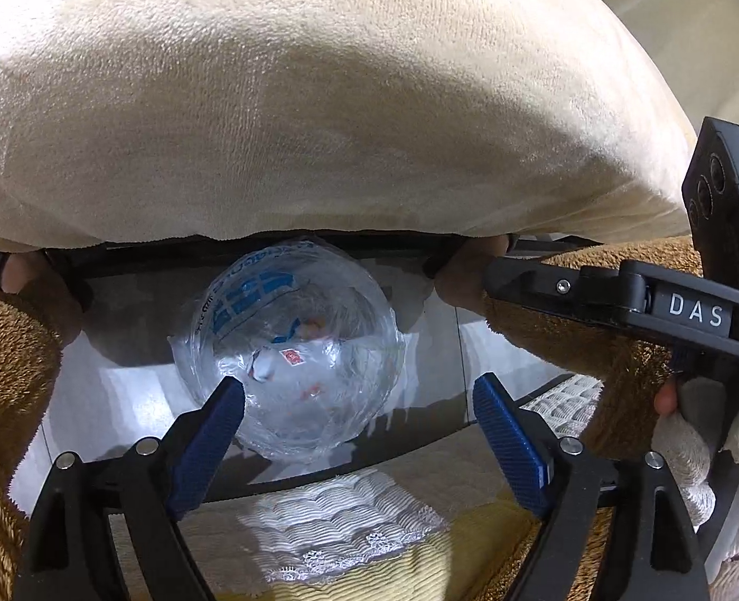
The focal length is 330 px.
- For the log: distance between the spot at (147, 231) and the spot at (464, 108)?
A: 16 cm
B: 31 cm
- A
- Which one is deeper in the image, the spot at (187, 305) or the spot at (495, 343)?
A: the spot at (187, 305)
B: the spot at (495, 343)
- B
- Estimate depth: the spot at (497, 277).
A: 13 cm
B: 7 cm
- A
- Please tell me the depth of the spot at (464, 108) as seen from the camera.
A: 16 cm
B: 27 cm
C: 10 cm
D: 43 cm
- C
